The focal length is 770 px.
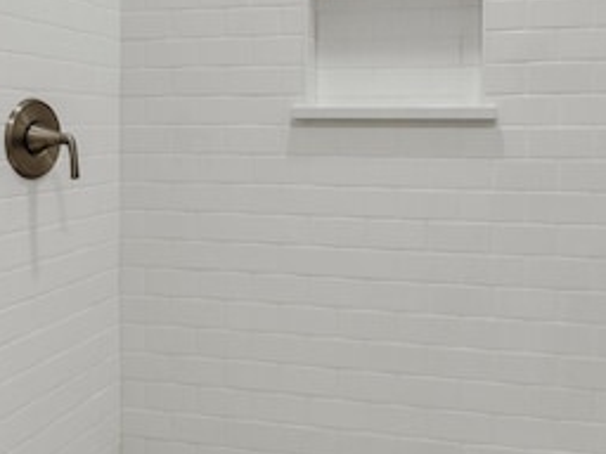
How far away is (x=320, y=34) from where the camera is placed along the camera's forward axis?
2033 millimetres

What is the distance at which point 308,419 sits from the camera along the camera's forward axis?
2095 millimetres

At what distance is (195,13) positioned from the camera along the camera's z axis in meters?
2.04

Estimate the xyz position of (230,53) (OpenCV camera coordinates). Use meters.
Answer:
(-0.19, -0.47, 2.03)

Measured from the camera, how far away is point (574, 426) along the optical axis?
1913 millimetres

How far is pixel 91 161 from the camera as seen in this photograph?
2009mm

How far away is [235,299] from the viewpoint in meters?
2.11

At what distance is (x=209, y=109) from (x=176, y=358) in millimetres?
682

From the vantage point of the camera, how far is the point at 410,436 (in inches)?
79.8

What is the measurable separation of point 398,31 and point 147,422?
1262mm

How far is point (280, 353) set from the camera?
6.87ft

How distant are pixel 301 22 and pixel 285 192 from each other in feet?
1.47

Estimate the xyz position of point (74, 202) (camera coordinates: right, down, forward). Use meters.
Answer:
(-0.56, -0.07, 1.95)

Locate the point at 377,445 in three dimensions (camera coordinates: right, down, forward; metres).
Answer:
(0.19, 0.55, 2.05)

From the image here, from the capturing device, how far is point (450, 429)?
2.00m

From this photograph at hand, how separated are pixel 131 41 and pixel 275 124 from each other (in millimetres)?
472

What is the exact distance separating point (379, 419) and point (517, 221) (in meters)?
0.62

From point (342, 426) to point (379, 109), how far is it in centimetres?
82
